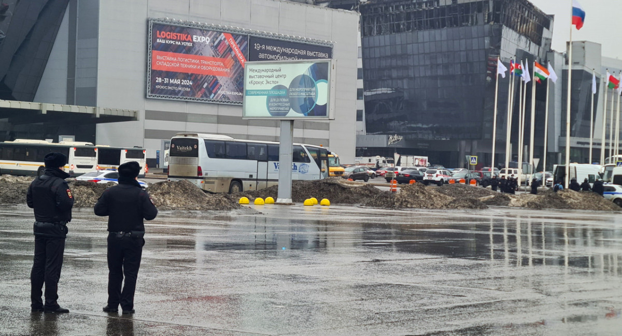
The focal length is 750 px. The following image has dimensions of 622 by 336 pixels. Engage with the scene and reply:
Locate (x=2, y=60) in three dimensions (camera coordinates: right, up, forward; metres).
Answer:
(-32.46, 11.28, 79.00)

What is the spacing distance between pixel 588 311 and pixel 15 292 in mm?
6915

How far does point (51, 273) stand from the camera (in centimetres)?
820

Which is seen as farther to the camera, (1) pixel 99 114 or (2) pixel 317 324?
(1) pixel 99 114

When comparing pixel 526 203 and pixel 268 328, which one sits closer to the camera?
pixel 268 328

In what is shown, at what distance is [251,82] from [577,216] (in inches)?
668

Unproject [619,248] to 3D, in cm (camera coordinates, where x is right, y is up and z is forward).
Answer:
(731, -192, 1781)

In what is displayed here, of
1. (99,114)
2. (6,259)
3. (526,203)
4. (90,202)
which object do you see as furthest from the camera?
(99,114)

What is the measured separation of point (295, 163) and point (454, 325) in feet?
128

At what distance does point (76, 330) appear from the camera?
23.9ft

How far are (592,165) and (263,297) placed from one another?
194ft

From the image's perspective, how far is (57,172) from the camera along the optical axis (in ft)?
27.8

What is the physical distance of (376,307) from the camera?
8969mm

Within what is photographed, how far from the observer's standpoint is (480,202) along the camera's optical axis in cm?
3772

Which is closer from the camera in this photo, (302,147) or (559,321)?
(559,321)

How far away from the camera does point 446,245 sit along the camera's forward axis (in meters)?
17.3

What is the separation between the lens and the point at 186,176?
40844mm

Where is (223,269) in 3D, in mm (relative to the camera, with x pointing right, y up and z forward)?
(-1410, -1630, 12055)

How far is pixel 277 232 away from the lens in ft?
64.6

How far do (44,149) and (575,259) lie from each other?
162 feet

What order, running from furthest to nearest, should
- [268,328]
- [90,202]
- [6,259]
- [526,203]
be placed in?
[526,203], [90,202], [6,259], [268,328]

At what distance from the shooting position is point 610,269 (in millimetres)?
13438

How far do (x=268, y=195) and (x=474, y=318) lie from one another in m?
31.9
